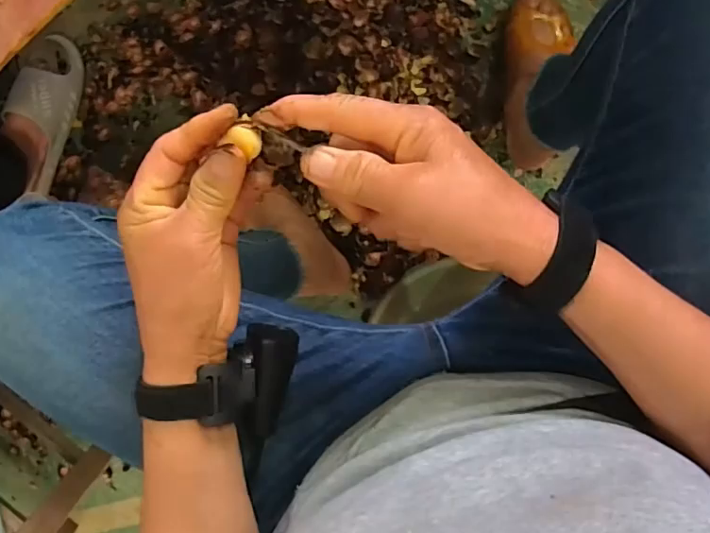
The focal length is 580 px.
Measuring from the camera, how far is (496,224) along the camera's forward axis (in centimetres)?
25.8

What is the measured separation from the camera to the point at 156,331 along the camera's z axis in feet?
0.97

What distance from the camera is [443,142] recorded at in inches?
10.28

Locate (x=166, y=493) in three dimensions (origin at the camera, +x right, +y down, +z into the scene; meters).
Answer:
(-0.112, 0.130, 0.309)

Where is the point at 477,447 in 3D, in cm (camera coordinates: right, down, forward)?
(6.4, 9.3, 28.7)

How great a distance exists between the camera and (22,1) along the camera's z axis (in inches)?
14.88

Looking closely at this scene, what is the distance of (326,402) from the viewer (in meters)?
0.40

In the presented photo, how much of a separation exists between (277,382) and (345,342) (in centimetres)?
7.6

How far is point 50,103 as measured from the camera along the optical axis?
0.71 meters

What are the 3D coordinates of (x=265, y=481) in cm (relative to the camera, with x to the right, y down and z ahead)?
(-6.7, 15.6, 40.2)

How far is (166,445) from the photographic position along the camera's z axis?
0.31 m

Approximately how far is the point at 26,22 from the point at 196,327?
30.4 centimetres

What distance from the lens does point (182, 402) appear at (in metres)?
0.31

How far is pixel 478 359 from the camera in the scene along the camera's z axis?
38.5 cm
